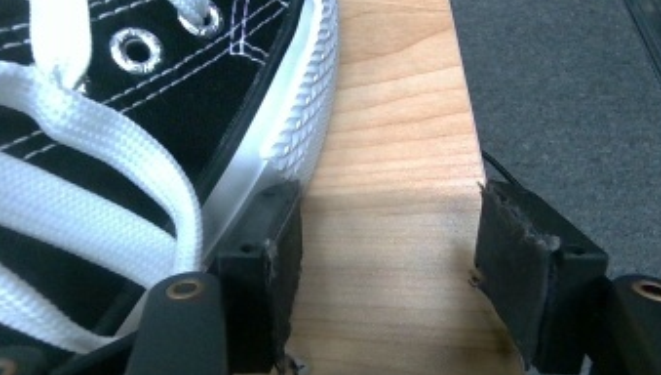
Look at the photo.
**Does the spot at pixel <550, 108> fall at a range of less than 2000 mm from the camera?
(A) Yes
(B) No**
A

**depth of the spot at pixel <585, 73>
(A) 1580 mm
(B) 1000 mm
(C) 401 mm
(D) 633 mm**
B

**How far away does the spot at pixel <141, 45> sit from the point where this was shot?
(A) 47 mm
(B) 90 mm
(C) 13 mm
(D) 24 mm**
B

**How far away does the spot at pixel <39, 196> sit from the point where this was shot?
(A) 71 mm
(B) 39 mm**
A

